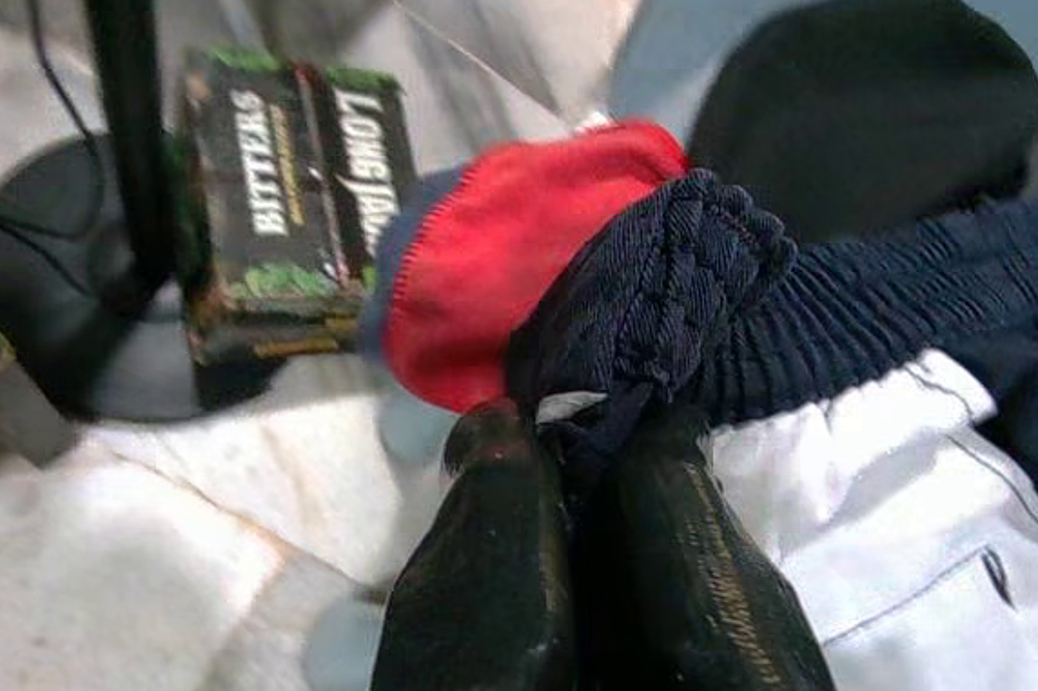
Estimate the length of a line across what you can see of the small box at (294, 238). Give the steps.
Physical size ≈ 25.4 cm
Opposite edges: (293, 352), (298, 64)
Size in the image = √((298 − 293)² + (352 − 64)²) = 288 px
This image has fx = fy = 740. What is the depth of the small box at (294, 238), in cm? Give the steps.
Distance = focal length × physical size ÷ size in the image = 740 × 25.4 ÷ 288 = 65.3 cm
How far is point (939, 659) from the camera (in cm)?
11.8
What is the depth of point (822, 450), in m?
0.12
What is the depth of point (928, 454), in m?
0.12
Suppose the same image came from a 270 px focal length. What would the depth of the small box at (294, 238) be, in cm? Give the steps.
Distance = focal length × physical size ÷ size in the image = 270 × 25.4 ÷ 288 = 23.8 cm
